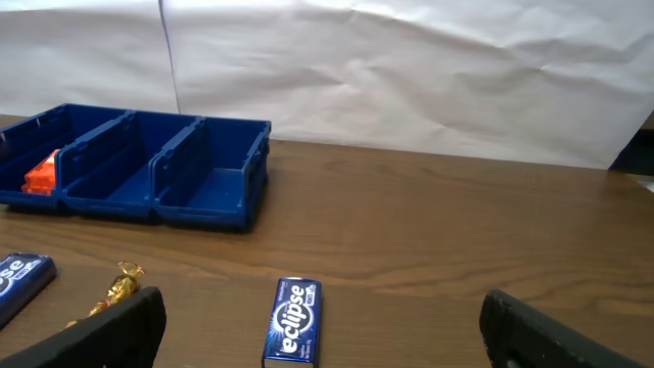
Find an orange candy and give the pixel. Answer in JSON.
Answer:
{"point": [41, 171]}
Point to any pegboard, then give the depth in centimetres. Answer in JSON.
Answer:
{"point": null, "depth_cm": null}
Left or right of the gripper: the blue three-compartment tray at (153, 168)? Answer in JSON.
Answer:
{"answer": "left"}
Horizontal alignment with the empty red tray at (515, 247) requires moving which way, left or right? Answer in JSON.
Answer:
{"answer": null}
